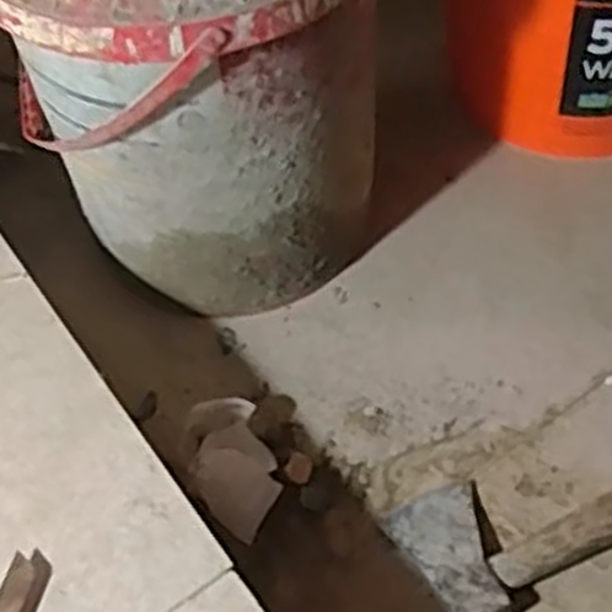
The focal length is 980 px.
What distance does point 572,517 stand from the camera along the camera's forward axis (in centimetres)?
72.6

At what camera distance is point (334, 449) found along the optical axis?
2.615 feet

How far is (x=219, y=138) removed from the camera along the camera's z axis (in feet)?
2.31

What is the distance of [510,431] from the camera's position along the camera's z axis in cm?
79.6

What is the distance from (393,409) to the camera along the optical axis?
81.7 cm

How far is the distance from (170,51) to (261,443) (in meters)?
0.32

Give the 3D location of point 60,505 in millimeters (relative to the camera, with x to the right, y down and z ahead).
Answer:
(-161, 130, 646)

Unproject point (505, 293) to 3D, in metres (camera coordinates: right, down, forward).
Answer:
(0.179, -0.012, 0.880)

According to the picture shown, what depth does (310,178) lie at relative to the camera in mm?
773

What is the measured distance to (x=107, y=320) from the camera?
0.90 m

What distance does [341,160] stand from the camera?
79.9 cm

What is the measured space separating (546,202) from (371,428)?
29.9 cm

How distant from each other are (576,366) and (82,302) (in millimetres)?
447

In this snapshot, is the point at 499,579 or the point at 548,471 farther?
the point at 548,471

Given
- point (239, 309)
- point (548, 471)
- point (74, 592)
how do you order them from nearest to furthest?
point (74, 592), point (548, 471), point (239, 309)

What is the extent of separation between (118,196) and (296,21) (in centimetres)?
23.5

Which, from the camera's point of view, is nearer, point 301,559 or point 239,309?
point 301,559

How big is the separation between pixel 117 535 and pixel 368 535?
21.0cm

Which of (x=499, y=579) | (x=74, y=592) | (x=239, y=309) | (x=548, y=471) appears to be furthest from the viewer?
(x=239, y=309)

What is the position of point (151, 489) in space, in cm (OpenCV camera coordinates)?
(-10.1, 12.0, 64.5)

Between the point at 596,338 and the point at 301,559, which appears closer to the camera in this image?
the point at 301,559

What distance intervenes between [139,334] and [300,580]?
273mm

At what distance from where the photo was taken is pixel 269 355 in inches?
33.78
